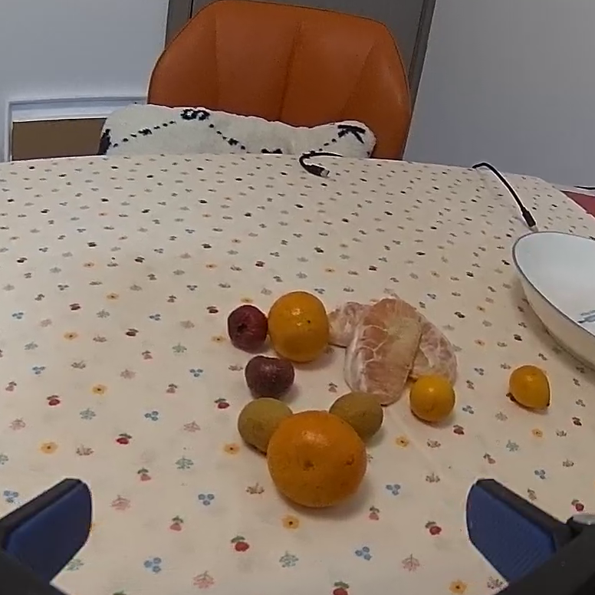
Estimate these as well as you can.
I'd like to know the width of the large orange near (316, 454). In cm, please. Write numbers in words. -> four centimetres
